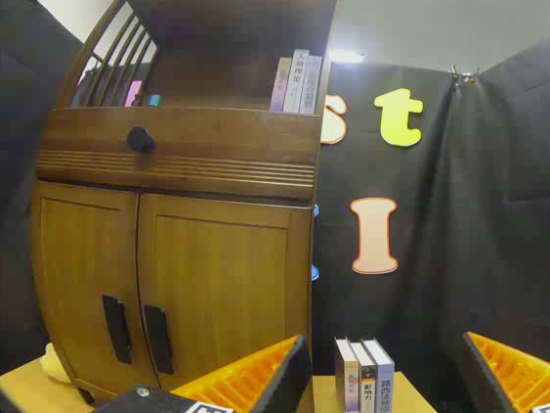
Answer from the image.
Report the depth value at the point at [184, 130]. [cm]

45.9

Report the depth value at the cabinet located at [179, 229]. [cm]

45.4

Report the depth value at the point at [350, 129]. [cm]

112.3

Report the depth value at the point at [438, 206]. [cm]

99.9

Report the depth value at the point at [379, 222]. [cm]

106.7

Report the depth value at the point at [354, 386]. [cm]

50.4

